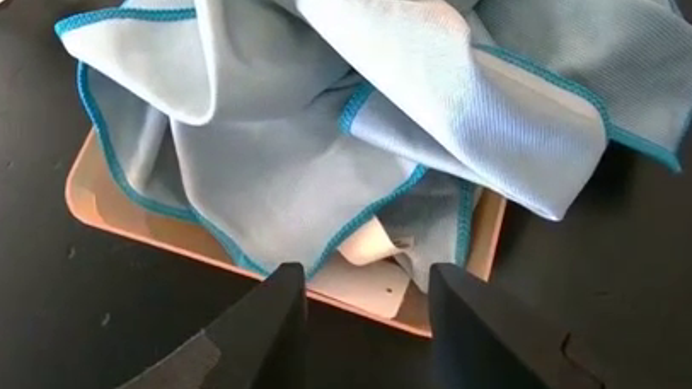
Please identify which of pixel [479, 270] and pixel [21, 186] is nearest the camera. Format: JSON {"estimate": "pixel [479, 270]"}
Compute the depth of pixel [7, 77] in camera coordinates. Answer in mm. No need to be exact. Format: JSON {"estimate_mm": 338}
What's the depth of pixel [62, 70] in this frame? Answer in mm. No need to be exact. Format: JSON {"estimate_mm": 336}
